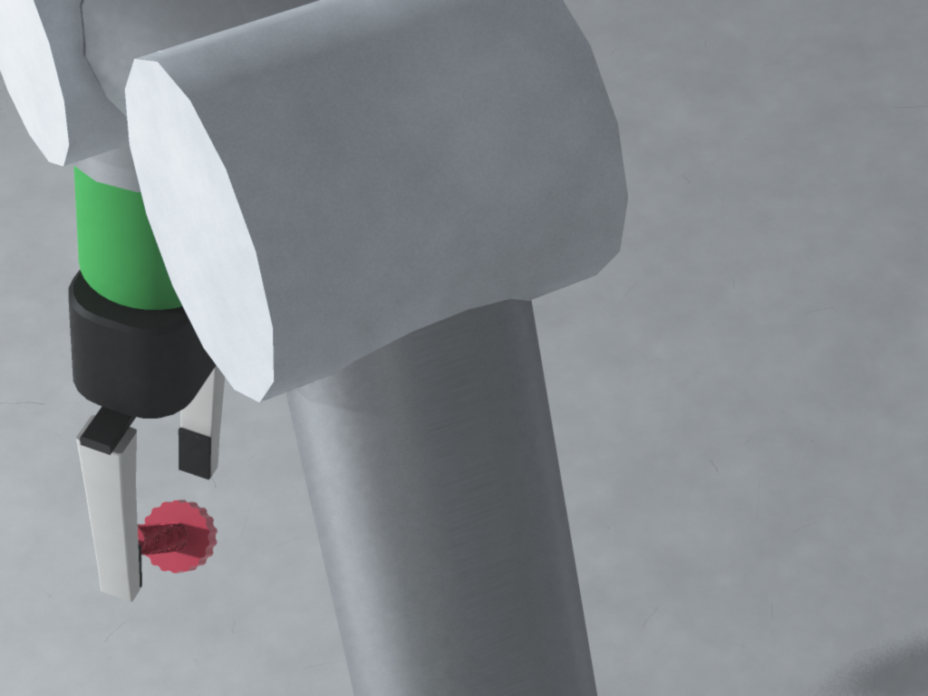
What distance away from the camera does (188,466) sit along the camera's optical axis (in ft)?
3.985

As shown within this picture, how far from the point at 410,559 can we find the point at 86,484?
39.6 cm

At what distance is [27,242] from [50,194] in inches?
2.61

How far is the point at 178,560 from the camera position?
1.218m

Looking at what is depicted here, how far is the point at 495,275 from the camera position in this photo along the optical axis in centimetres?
68.9

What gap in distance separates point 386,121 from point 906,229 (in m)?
1.180

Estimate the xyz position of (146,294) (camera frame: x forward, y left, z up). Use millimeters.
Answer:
(1029, 141, 24)

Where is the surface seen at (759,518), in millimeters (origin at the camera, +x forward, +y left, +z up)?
(1539, -196, -113)

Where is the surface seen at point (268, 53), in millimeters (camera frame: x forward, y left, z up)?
(667, 56, 85)

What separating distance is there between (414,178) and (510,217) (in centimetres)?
3.4

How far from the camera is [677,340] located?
66.62 inches

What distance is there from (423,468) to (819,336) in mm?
1011

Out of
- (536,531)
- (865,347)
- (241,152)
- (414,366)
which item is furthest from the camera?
(865,347)

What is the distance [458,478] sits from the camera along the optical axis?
71.7cm

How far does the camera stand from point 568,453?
1602mm

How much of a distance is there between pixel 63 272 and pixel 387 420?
3.731 ft

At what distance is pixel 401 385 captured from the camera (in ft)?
2.296

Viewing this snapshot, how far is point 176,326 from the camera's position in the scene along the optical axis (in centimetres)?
103.5

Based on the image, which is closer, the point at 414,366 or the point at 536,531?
the point at 414,366

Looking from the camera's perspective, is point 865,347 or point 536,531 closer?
point 536,531

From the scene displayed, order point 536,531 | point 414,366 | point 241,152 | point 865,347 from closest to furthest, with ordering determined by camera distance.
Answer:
point 241,152, point 414,366, point 536,531, point 865,347

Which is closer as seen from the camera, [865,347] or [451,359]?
[451,359]

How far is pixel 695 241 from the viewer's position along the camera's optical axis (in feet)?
5.858
